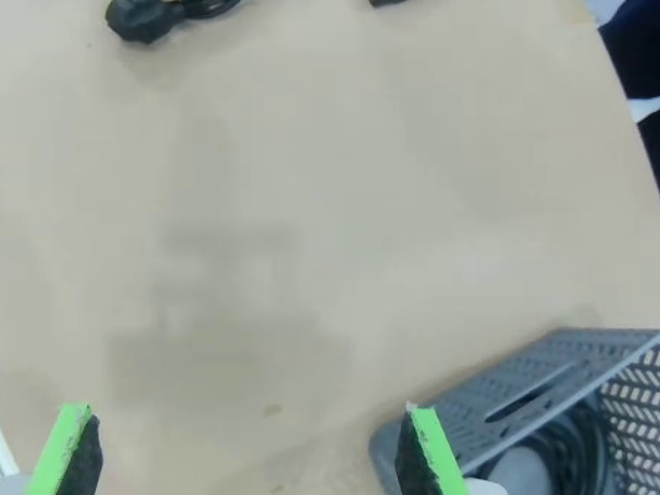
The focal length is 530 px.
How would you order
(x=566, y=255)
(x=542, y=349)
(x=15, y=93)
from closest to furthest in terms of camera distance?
(x=15, y=93)
(x=542, y=349)
(x=566, y=255)

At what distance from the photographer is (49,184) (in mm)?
329

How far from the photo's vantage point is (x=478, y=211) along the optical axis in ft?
1.313

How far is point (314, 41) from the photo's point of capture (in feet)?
1.239

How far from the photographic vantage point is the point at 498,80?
0.412m

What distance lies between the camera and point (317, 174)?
37.3cm

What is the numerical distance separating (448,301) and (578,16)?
302 mm

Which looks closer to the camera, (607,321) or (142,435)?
(142,435)

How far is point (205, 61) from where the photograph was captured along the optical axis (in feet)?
1.176

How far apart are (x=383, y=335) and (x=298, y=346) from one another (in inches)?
2.45

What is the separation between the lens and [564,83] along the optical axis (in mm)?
428

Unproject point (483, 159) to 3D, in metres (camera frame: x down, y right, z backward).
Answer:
(-0.069, 0.121, -0.404)

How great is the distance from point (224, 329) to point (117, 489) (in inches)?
5.54

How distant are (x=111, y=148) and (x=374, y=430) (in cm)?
27.4

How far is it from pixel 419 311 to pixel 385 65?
185mm

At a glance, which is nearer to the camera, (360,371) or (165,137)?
(165,137)

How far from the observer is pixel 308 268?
36.8 cm

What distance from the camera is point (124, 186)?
34.2 cm

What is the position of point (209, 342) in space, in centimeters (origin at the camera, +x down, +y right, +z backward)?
(6.4, -8.0, -35.0)

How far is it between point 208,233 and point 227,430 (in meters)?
0.136

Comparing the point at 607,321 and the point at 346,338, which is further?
the point at 607,321

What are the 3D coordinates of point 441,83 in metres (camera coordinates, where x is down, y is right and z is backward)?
(-0.128, 0.088, -0.399)

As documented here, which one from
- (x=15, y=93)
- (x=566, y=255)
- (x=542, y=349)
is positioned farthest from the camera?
(x=566, y=255)
